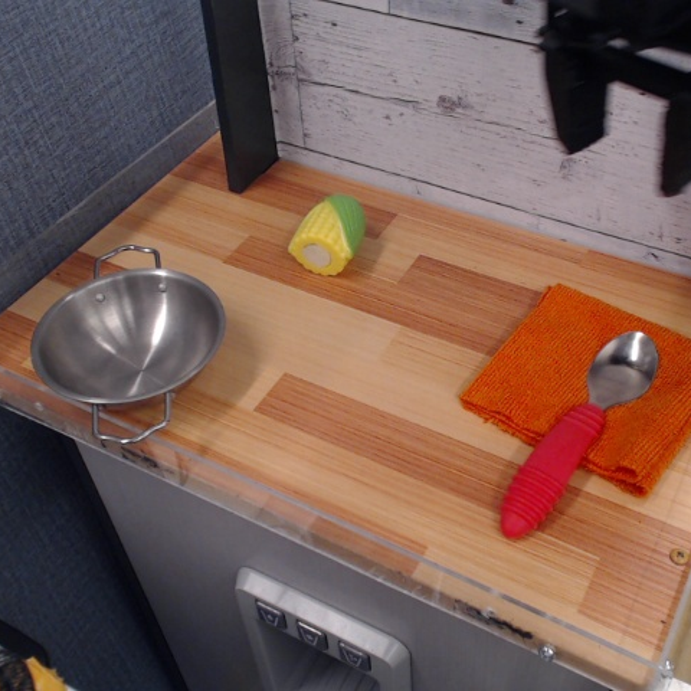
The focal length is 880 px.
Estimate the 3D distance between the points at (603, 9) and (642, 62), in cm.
2.9
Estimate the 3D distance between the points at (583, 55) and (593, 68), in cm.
0.7
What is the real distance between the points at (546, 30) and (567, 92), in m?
0.030
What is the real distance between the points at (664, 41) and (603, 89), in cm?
6.6
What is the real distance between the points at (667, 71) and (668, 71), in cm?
0.1
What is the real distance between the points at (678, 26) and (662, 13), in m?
0.012
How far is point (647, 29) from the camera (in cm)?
32.8
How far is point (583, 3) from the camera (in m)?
0.358
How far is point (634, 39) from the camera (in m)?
0.335
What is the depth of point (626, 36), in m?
0.335
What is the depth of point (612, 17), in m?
0.338
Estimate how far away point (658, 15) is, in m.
0.325
